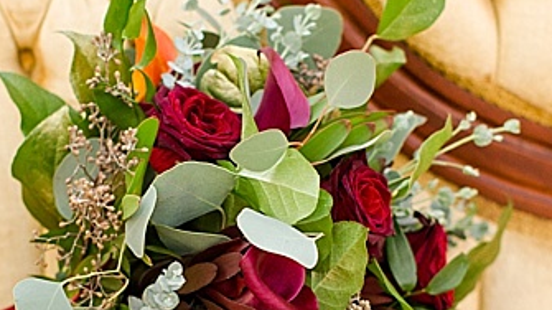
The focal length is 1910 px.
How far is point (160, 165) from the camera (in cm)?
108.1
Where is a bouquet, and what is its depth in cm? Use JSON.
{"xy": [241, 264], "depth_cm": 106.3}
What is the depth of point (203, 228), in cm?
109.1
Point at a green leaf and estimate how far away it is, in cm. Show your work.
Pixel: (42, 167)
Edges: (35, 218), (50, 114)
Apparent size = √((50 − 35)² + (218 − 114)²) = 105 px
Real size ≈ 6.3 cm
Distance from the camera = focal length × real size ÷ apparent size = 1910 × 6.3 ÷ 105 = 114.6 cm
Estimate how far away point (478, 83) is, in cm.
129.9
